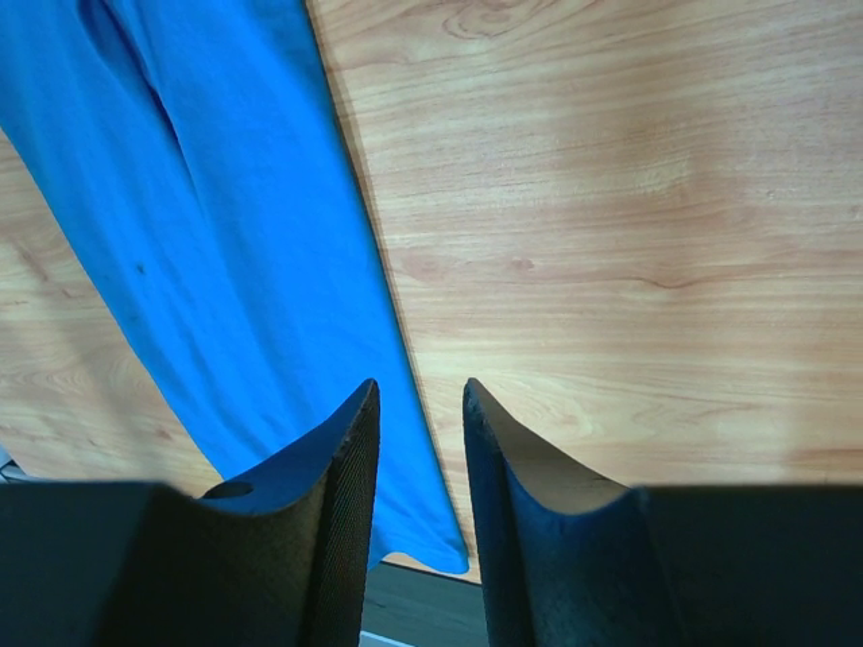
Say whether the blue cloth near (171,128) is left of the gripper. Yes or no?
yes
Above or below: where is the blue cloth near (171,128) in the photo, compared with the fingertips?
above
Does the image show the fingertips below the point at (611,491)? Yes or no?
no
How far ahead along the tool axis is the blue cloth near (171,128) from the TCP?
~157 millimetres
